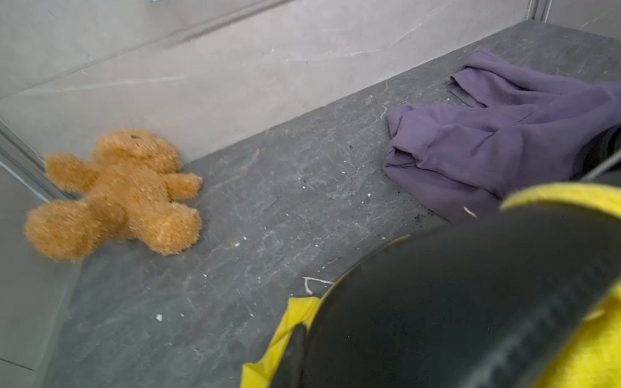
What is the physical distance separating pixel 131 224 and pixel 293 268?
25.7 cm

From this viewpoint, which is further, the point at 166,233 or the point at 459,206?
the point at 166,233

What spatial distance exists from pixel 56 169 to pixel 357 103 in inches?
21.07

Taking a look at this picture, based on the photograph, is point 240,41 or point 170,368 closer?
point 170,368

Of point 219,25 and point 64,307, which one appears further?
point 219,25

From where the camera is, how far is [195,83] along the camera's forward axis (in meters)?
0.557

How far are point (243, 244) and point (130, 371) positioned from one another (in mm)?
188

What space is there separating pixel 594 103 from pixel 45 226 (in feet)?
2.297

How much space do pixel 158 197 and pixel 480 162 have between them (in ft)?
1.662

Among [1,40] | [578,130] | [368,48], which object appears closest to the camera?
[578,130]

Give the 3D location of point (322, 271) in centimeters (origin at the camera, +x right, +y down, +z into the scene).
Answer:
(1.7, 9.3, 36.8)

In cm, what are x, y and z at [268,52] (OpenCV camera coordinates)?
(-8.4, -27.1, 56.5)

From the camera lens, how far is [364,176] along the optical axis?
459mm

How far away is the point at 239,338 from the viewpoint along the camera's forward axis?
0.342 metres

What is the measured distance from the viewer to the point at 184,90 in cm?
55.8

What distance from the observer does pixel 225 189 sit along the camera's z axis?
1.741 feet

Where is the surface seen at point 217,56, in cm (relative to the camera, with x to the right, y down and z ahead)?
(-18.0, -25.1, 54.2)

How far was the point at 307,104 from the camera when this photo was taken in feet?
2.129

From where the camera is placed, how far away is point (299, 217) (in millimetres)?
438

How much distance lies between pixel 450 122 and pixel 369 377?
0.490m

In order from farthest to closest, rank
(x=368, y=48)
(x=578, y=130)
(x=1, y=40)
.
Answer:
(x=368, y=48) → (x=1, y=40) → (x=578, y=130)

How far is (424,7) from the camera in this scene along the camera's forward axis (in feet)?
1.985

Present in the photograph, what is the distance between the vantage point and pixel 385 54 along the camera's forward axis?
25.12 inches
